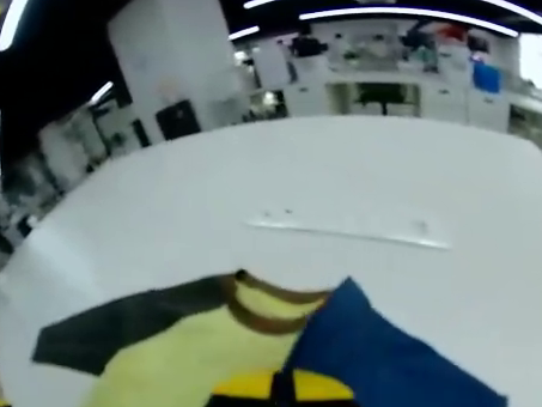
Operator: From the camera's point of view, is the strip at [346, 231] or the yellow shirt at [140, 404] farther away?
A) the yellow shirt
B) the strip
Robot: B
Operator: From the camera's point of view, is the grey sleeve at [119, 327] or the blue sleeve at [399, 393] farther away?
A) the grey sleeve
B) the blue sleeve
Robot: A
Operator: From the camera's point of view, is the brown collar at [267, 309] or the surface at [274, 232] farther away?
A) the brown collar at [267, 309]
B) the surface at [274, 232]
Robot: B
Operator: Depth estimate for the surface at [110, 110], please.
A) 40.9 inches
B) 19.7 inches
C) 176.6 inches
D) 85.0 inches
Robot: C
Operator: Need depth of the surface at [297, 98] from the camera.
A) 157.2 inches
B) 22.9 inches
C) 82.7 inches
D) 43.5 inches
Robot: C
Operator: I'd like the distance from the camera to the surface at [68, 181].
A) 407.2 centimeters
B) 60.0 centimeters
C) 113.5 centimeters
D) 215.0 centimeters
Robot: A
